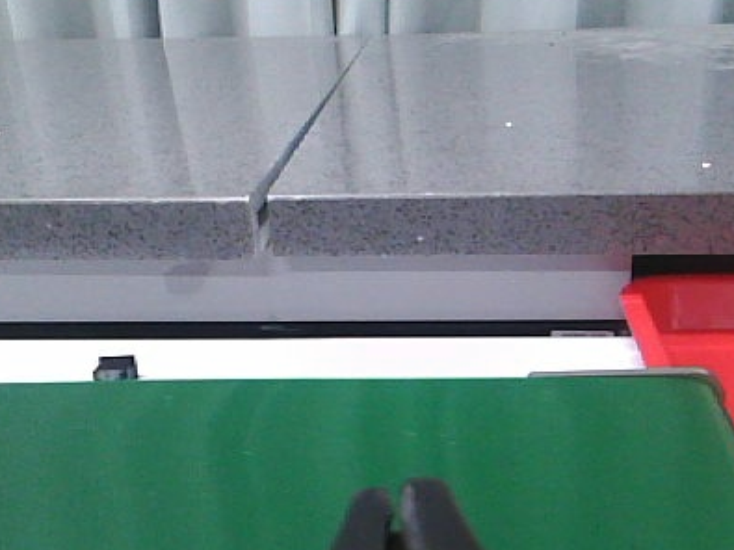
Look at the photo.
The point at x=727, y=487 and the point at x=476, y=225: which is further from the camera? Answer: point at x=476, y=225
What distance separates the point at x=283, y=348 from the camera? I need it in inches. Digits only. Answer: 22.4
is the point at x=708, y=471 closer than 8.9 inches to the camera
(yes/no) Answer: No
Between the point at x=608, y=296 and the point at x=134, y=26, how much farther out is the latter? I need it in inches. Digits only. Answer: 23.8
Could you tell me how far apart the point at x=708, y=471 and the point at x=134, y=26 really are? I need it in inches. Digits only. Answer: 39.7
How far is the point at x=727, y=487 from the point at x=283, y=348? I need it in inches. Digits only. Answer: 12.5
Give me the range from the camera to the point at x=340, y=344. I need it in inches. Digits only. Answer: 22.5
